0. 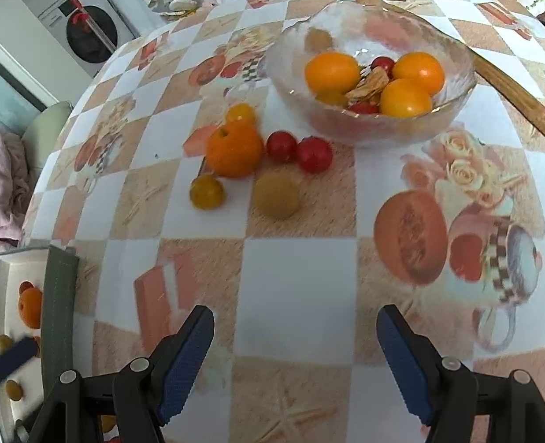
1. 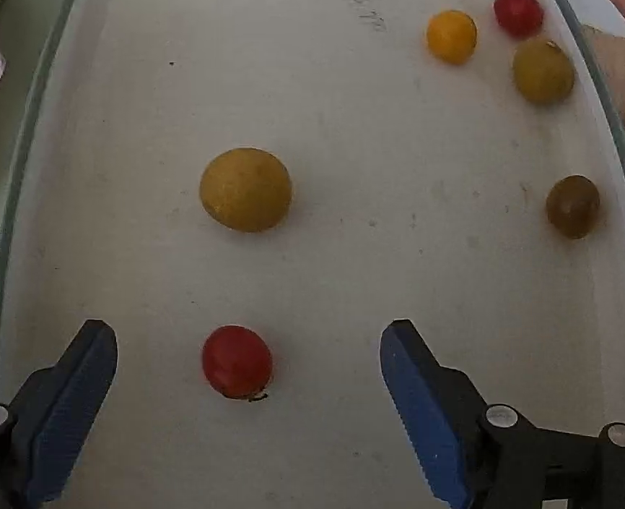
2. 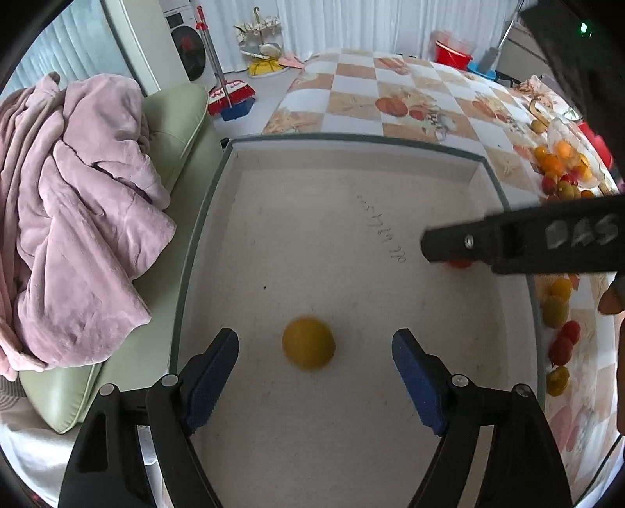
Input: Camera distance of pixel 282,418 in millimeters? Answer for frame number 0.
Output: 112 millimetres.
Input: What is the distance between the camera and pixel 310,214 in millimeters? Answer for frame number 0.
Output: 150 millimetres.
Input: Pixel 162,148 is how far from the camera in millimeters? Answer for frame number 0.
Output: 213 millimetres.
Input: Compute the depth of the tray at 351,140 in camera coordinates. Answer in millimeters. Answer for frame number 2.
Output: 158 millimetres.
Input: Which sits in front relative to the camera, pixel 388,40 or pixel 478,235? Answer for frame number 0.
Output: Pixel 478,235.
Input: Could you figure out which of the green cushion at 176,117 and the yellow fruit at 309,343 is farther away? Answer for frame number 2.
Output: The green cushion.
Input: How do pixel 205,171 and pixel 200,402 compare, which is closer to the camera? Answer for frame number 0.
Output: Pixel 200,402.
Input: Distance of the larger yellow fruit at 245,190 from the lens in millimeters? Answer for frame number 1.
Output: 124 millimetres.
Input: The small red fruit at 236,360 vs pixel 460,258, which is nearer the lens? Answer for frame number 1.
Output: The small red fruit at 236,360.
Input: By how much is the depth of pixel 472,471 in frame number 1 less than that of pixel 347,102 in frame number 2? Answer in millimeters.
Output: 171 millimetres.
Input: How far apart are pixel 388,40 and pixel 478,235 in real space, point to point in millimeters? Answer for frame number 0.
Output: 159 millimetres.
